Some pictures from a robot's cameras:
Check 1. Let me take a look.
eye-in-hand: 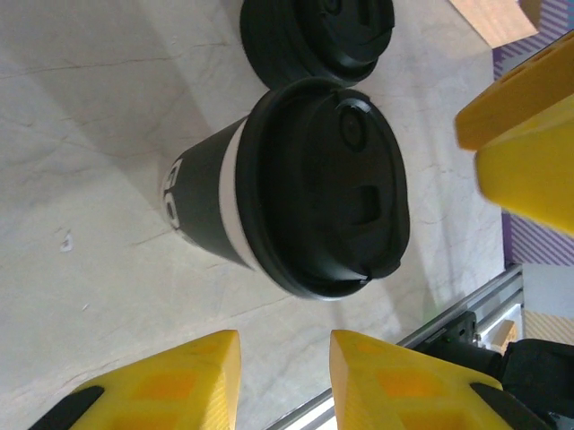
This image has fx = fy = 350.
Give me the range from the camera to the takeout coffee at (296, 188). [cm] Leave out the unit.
11.0
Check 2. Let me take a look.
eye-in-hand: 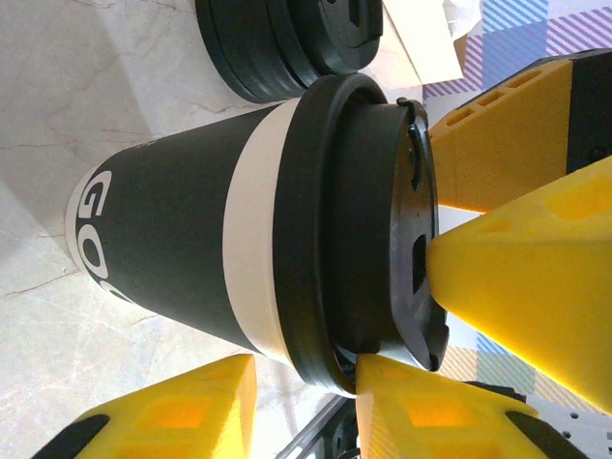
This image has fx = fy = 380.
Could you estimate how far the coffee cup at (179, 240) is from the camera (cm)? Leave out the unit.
9.3
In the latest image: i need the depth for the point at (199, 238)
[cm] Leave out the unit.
8.8
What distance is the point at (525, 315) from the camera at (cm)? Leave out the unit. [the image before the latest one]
62.3
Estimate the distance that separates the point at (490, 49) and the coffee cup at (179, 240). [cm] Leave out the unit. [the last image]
67.4
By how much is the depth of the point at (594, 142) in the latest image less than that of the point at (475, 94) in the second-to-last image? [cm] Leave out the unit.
36.5
